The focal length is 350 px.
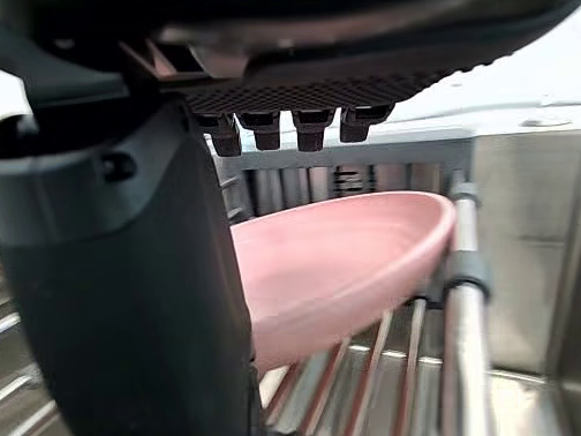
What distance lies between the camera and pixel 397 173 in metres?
0.259

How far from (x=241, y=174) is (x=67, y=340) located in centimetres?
27.1

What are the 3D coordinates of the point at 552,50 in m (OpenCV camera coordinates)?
(0.233, -0.149, 0.310)

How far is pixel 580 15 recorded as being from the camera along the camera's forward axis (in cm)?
29.3

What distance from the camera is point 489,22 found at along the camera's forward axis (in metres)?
0.047

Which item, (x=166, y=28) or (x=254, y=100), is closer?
(x=166, y=28)

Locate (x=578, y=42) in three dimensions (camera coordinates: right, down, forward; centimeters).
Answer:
(25.0, -15.3, 30.1)

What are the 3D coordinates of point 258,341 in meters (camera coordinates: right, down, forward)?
(-0.009, 0.033, 0.094)

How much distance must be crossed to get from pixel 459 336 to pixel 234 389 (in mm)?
67

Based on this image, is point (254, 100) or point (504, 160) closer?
point (254, 100)

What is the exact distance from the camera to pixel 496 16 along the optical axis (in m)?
0.046

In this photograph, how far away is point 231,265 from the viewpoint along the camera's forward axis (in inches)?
2.77

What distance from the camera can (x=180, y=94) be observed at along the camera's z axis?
59 mm

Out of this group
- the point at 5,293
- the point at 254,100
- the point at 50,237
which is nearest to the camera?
the point at 50,237

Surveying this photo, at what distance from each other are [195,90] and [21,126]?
0.088 ft

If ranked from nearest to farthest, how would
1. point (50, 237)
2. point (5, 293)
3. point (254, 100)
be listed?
1. point (50, 237)
2. point (254, 100)
3. point (5, 293)

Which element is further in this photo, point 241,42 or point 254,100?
point 254,100

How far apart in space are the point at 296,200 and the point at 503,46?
251 millimetres

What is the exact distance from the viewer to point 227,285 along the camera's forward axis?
68 millimetres

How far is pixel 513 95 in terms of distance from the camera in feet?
1.085

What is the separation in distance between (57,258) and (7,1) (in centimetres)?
3.3

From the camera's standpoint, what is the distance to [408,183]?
0.257m

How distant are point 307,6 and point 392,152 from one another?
0.731 feet
